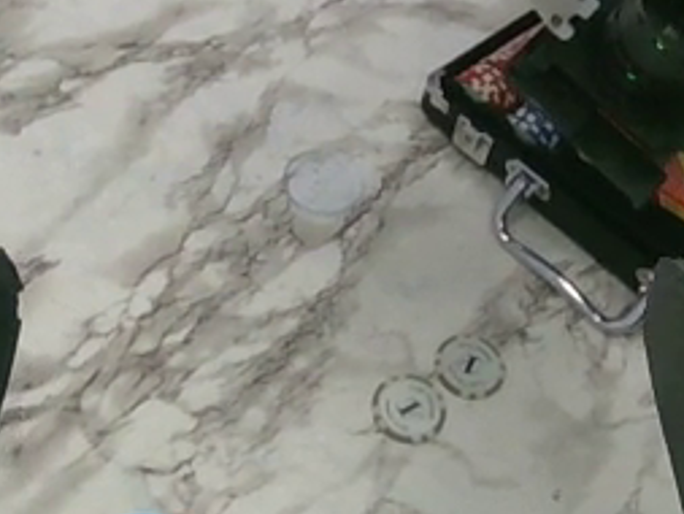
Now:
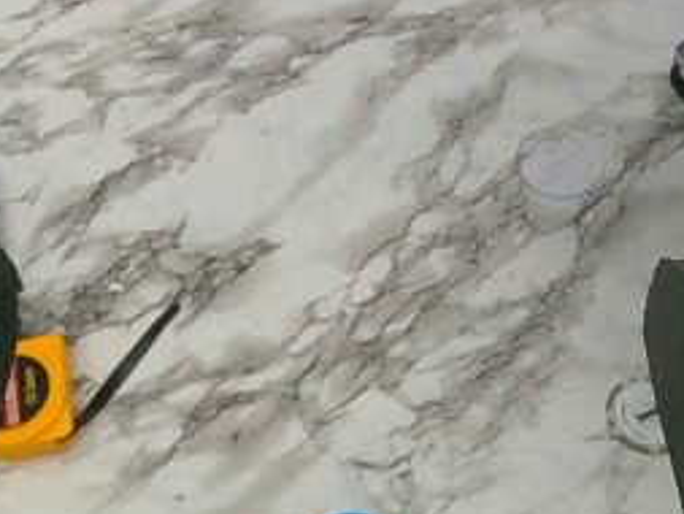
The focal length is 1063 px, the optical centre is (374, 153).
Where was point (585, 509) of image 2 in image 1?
[355, 497]
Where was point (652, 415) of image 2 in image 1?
[415, 409]
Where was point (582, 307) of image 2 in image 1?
[348, 314]
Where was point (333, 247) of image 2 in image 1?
[110, 264]
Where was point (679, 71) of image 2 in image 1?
[430, 99]
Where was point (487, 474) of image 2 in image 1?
[265, 471]
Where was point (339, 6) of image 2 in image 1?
[108, 32]
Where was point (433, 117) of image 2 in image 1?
[204, 140]
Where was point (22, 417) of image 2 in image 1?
out of view
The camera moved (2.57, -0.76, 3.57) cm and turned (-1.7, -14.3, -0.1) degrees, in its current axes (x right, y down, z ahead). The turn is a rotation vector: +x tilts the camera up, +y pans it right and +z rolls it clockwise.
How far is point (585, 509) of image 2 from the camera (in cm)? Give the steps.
Same point in image 1: (355, 497)
Lens distortion: small
Without the rotation = (355, 497) rotated by (1.7, 14.3, 0.1) degrees = (623, 471)
Disparity in x = 623 - 585 = 38 px
Pixels from centre = 623 - 374 = 249 px
Depth = (focal length · move right - pixels from centre · move ahead) / disparity = (1063 · 2.57 - 249 · 3.57) / 38 = (2731.91 - 888.93) / 38 = 1842.98 / 38 = 48.5 cm
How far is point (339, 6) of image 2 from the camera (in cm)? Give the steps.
Same point in image 1: (108, 32)
Lens distortion: small
Without the rotation = (108, 32) rotated by (1.7, 14.3, 0.1) degrees = (378, 4)
Disparity in x = 378 - 339 = 39 px
Pixels from centre = 378 - 374 = 4 px
Depth = (focal length · move right - pixels from centre · move ahead) / disparity = (1063 · 2.57 - 4 · 3.57) / 39 = (2731.91 - 14.28) / 39 = 2717.63 / 39 = 69.7 cm
